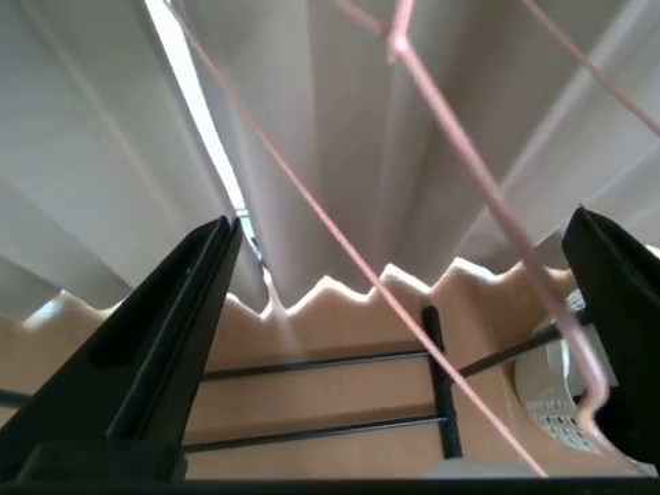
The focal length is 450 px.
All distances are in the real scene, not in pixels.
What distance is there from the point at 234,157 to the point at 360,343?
0.70 metres

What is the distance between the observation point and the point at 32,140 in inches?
22.92

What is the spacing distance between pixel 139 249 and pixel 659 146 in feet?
3.08

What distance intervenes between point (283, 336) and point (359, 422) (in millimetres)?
294

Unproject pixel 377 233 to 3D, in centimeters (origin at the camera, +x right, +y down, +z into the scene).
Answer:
(10.3, -3.2, 97.5)

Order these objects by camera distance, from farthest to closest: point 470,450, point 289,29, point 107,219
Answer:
point 470,450 > point 107,219 > point 289,29

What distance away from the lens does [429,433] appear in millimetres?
1091

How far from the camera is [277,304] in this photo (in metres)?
1.24

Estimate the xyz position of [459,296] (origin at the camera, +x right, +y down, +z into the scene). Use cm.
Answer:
(36.5, 13.7, 124.2)

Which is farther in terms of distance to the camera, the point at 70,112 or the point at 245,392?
the point at 245,392

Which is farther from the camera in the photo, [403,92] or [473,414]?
[473,414]

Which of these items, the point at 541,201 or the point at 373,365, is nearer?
the point at 541,201

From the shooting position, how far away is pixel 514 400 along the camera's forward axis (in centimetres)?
111.0

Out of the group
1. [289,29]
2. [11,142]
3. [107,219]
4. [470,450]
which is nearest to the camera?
[289,29]

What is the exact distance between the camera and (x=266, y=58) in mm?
500

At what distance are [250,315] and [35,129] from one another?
0.75m

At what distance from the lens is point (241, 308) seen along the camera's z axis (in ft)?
4.06

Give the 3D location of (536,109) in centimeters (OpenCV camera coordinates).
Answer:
(26.3, -17.6, 55.2)

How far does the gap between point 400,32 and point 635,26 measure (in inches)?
9.90

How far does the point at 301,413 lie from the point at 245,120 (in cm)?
78.0

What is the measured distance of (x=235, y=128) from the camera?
0.59 meters

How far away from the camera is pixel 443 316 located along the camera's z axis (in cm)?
121.4

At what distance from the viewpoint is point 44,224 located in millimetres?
772
